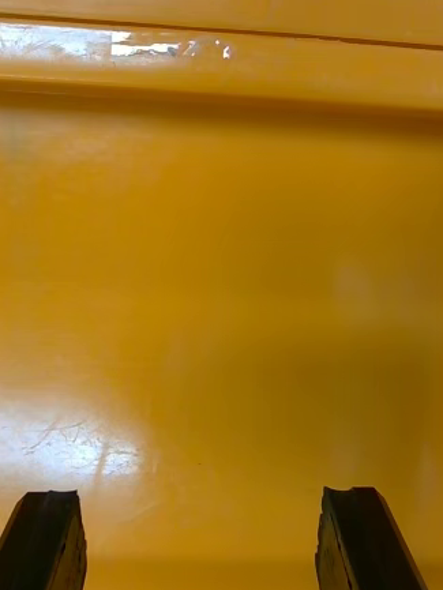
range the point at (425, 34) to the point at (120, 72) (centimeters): 8
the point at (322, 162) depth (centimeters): 21
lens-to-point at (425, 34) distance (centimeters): 14
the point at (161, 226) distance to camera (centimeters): 22
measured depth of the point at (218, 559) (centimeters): 28
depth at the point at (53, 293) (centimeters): 22
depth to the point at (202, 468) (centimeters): 26
